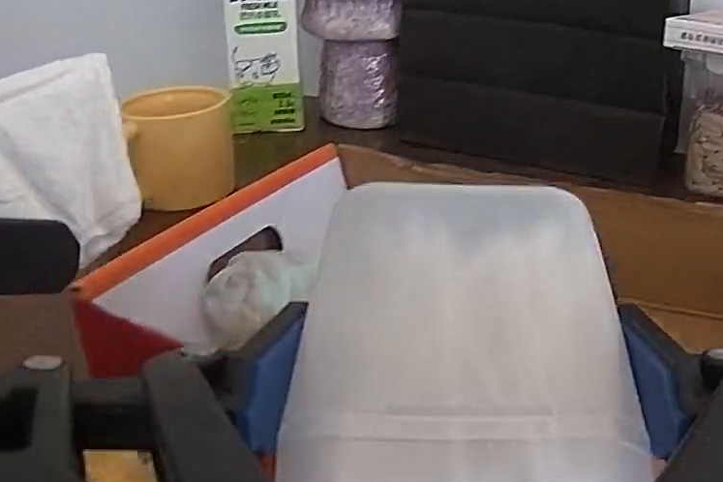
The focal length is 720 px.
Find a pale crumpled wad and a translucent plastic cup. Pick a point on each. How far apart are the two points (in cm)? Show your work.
Pale crumpled wad: pixel (251, 292), depth ≈ 33.1 cm
Translucent plastic cup: pixel (464, 321), depth ≈ 11.9 cm
Gap across the image ≈ 10.9 cm
Depth gap = 33.1 - 11.9 = 21.2 cm
Straight-line distance = √(gap across the image² + depth gap²) = √(10.9² + 21.2²) = 23.8 cm
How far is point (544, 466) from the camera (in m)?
0.10
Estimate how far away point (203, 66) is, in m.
0.95
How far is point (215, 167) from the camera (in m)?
0.54
